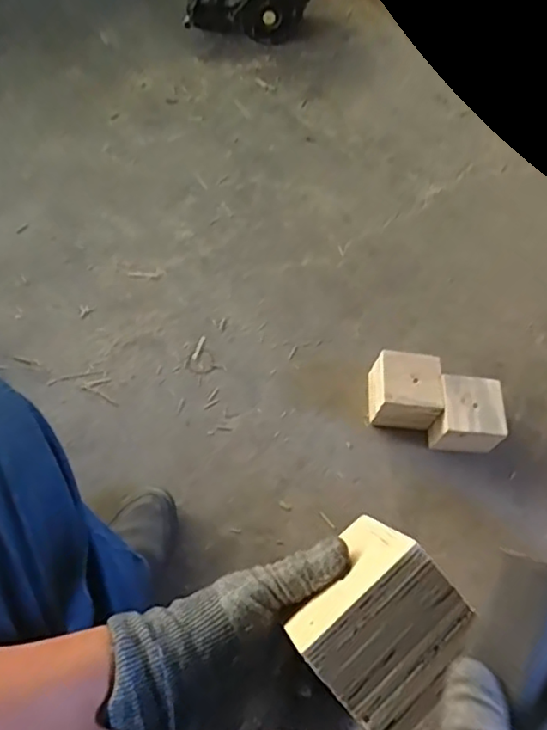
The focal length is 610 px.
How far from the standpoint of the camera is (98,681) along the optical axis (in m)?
0.331

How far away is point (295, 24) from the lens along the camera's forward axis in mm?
1521

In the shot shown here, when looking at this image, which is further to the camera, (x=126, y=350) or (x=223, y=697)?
(x=126, y=350)

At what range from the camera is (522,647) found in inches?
11.95

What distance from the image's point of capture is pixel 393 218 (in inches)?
47.87

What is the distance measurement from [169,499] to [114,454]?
0.115 metres

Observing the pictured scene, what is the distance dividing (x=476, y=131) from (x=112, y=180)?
79.6 cm

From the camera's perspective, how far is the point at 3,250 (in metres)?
1.086

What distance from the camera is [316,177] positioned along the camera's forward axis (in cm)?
128.9

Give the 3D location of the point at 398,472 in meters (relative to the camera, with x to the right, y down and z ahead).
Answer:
(0.189, 0.162, 0.923)

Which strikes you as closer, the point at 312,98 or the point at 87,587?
the point at 87,587

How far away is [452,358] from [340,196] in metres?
0.420

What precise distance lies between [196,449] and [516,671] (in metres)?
0.651

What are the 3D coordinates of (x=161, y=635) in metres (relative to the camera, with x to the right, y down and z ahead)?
(-0.066, 0.159, 0.359)

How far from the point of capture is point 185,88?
1.440 metres

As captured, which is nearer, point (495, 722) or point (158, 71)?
point (495, 722)

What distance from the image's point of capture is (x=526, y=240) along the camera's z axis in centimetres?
121.2

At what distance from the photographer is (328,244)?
45.96 inches

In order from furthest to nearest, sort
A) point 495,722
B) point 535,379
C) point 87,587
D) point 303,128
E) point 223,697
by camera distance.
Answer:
1. point 303,128
2. point 535,379
3. point 87,587
4. point 223,697
5. point 495,722

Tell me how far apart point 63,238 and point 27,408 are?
0.741 m

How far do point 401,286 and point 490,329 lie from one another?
0.580ft

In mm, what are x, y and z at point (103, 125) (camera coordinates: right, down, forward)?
(-370, -521, 1324)

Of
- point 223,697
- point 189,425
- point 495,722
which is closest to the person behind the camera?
point 495,722
